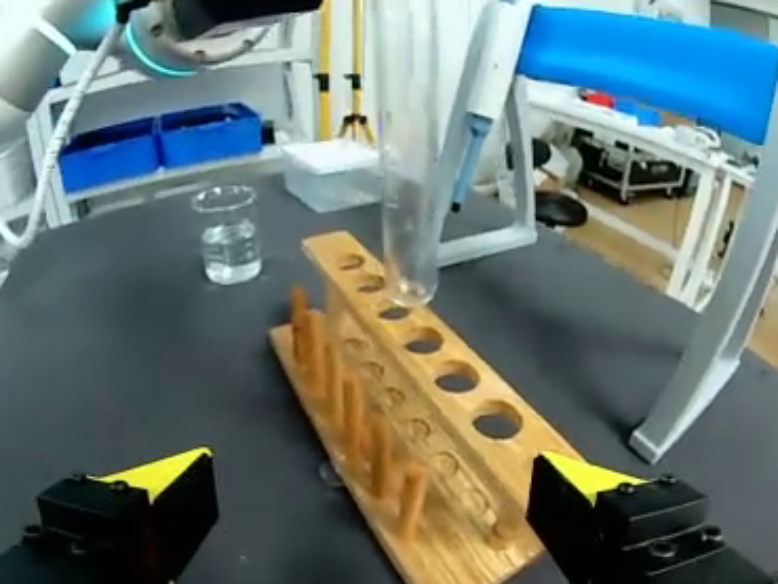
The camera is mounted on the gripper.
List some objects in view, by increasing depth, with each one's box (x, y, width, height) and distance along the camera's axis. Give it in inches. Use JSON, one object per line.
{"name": "glass beaker", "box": [192, 186, 69, 99], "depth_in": 15.8}
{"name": "blue plastic bin", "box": [59, 118, 101, 78], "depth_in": 56.4}
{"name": "blue plastic bin", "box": [160, 103, 101, 64], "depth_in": 61.0}
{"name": "white table", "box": [527, 82, 198, 222], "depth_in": 71.8}

